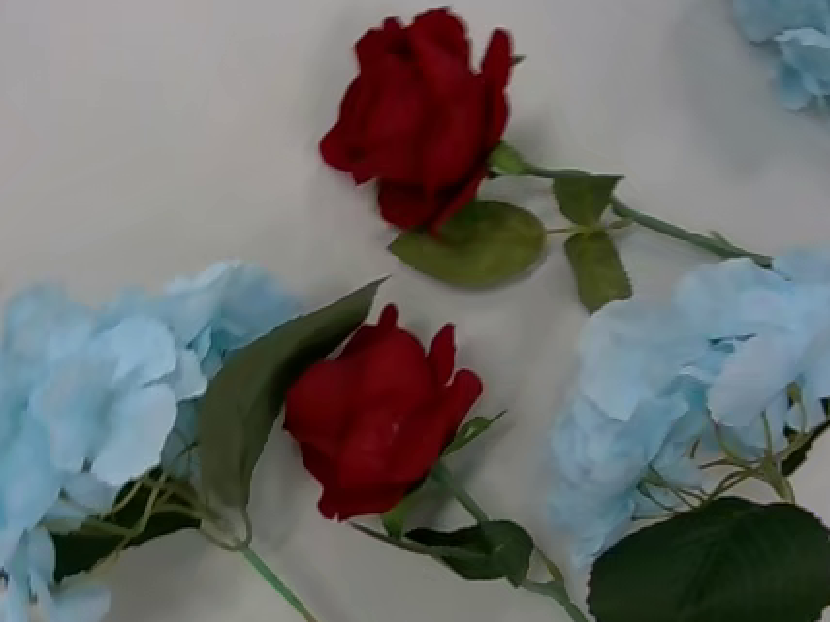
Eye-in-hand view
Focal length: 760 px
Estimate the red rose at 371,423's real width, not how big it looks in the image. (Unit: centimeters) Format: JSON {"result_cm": 8.0}
